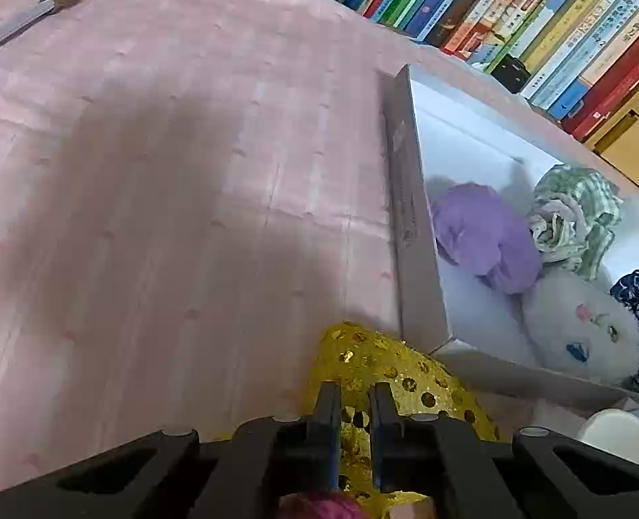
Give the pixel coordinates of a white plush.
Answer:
(588, 332)

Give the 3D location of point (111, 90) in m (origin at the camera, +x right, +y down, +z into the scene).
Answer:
(-0.114, -0.091, 0.247)

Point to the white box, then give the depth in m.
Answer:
(416, 226), 0.256 m

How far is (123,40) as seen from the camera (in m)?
0.274

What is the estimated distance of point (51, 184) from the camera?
0.658ft

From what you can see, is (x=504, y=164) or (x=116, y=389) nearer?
(x=116, y=389)

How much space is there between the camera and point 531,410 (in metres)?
0.251

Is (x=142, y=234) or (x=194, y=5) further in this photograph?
(x=194, y=5)

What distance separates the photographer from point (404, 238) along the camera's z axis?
0.265 m

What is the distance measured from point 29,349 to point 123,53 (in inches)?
7.40

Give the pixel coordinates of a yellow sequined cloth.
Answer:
(401, 376)

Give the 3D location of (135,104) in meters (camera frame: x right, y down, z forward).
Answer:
(-0.099, -0.083, 0.249)

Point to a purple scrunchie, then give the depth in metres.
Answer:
[487, 237], 0.268 metres

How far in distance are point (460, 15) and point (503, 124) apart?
17.5 centimetres

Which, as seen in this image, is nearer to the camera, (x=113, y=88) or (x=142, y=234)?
(x=142, y=234)

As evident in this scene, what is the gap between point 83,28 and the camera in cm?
26.4

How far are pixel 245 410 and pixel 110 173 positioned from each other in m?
0.123

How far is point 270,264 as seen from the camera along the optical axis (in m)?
0.231

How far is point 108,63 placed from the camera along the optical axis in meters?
0.257

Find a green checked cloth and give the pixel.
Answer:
[575, 216]

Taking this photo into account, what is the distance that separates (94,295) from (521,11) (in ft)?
1.626

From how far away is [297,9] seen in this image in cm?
38.9
